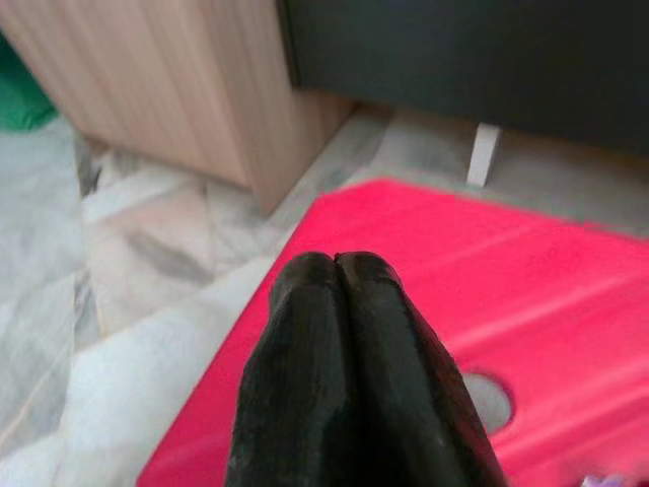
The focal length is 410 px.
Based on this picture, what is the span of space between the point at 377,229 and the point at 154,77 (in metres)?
0.616

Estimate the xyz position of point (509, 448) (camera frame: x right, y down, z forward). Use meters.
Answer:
(0.084, 0.095, 0.183)

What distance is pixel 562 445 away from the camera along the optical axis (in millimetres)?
181

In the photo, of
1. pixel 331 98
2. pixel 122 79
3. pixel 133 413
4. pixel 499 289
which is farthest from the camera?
pixel 331 98

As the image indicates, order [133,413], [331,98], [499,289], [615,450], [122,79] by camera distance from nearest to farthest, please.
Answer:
[615,450]
[499,289]
[133,413]
[122,79]
[331,98]

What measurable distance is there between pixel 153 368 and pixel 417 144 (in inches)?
29.35

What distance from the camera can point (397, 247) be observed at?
10.27 inches

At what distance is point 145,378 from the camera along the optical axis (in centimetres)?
69.0

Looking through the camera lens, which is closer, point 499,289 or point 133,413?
point 499,289

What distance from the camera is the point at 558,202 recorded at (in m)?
0.842

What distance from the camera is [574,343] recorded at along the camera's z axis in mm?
208

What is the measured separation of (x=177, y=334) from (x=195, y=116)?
0.396m

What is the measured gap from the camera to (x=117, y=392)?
682 millimetres

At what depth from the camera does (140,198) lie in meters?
0.968

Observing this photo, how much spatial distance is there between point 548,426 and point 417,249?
0.115 meters

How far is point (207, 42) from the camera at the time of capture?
0.594m

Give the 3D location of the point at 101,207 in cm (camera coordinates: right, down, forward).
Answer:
(-52.4, -7.3, 96.3)

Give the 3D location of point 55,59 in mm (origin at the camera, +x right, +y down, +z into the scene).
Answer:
(-543, -363, 826)

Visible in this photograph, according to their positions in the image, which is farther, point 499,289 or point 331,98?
point 331,98

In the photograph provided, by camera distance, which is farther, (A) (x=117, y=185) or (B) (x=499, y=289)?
(A) (x=117, y=185)

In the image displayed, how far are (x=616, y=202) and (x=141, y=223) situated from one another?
1009 millimetres

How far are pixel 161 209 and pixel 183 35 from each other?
17.37 inches

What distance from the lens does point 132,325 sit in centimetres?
75.9
